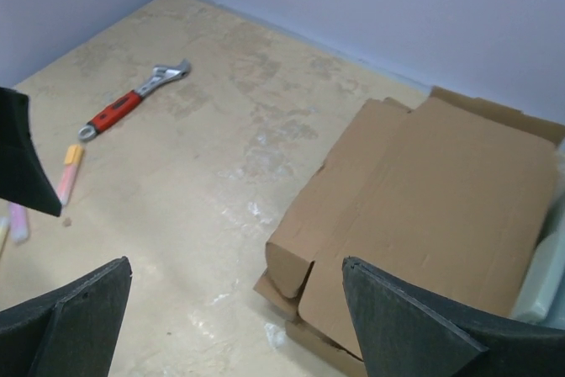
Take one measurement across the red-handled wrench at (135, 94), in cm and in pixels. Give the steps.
Physical size ≈ 25.0 cm
Endpoints: (78, 133), (187, 60)
Size in the image = sqrt((187 - 78)^2 + (133 - 60)^2) = 131 px
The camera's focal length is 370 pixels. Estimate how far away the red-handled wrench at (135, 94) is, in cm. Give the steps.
Depth = focal length * physical size / size in the image = 370 * 25.0 / 131 = 70.6 cm
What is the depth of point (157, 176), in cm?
58.1
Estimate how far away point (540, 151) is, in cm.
43.9
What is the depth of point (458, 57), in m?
0.565
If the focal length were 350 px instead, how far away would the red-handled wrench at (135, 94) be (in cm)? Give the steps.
Depth = focal length * physical size / size in the image = 350 * 25.0 / 131 = 66.8 cm
